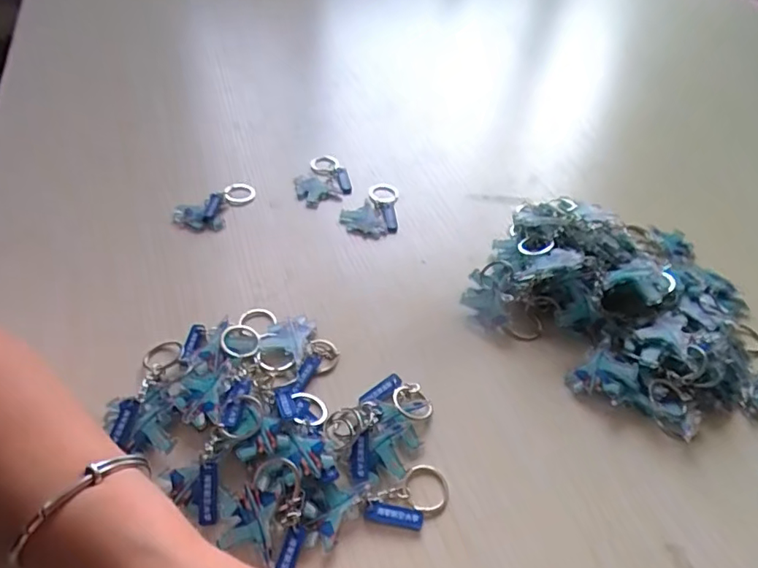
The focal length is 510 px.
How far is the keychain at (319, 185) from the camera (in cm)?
46.0
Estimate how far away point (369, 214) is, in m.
0.434
